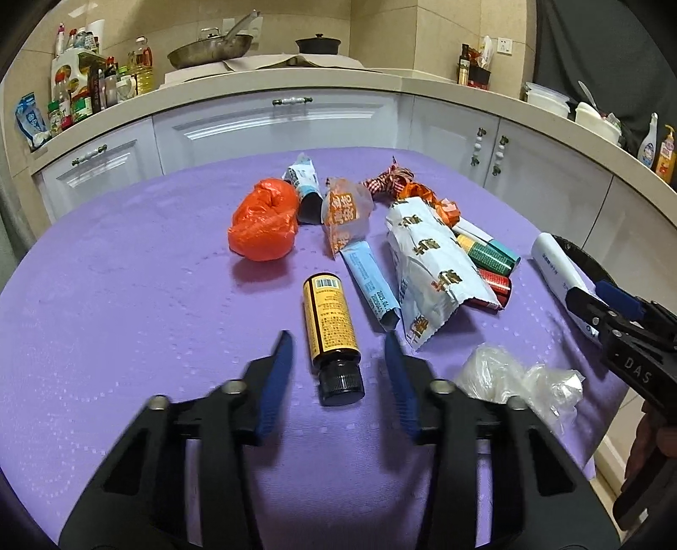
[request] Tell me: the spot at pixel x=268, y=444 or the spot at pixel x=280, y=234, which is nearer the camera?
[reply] the spot at pixel x=268, y=444
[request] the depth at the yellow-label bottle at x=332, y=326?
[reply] approx. 12.4 cm
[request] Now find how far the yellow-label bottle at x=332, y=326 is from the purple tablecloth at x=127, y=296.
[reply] approx. 16.6 cm
